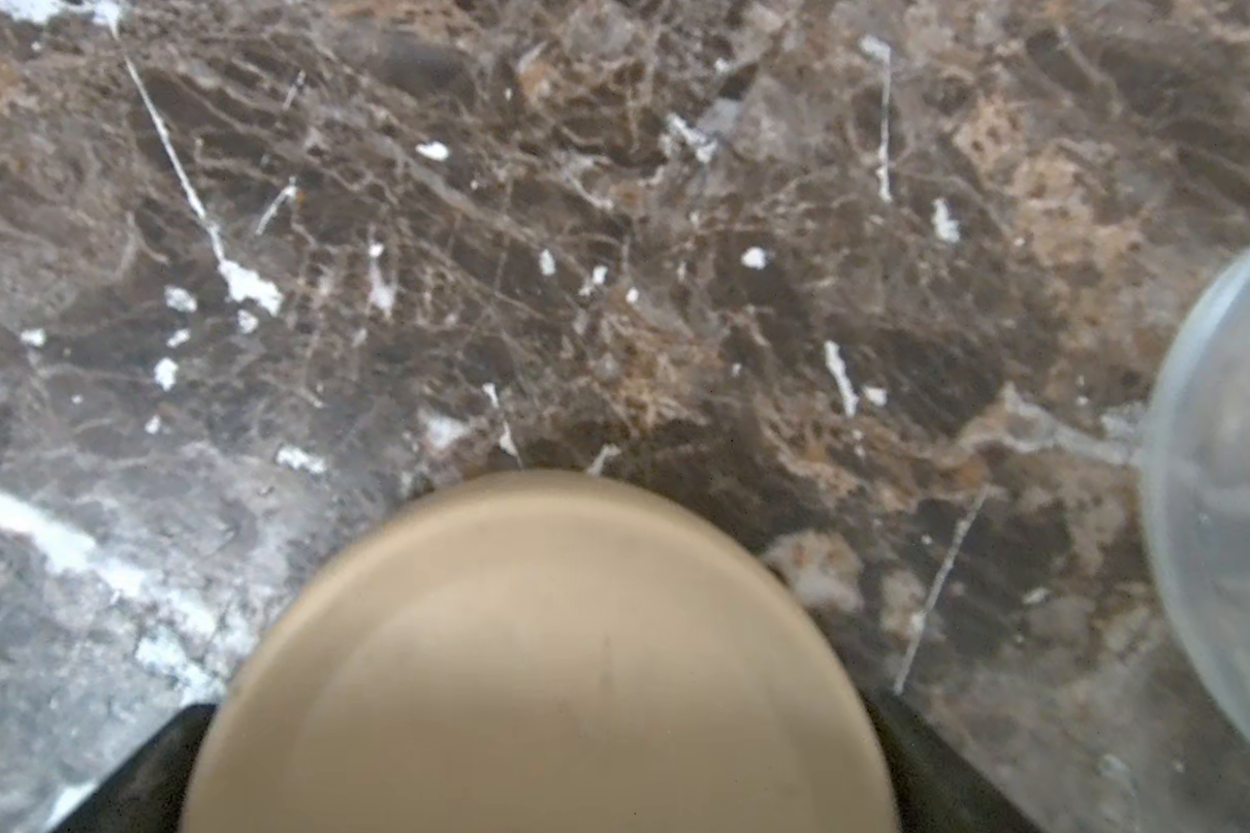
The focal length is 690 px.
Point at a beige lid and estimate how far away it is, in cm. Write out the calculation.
Location: (541, 747)
Edges: (217, 718), (867, 718)
Apparent size = 867 - 217 = 650 px
Physical size ~ 7.2 cm
Depth = focal length * physical size / apparent size = 690 * 7.2 / 650 = 7.6 cm
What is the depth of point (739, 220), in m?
0.105
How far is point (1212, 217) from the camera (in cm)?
10.5
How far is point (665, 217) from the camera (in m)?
0.105
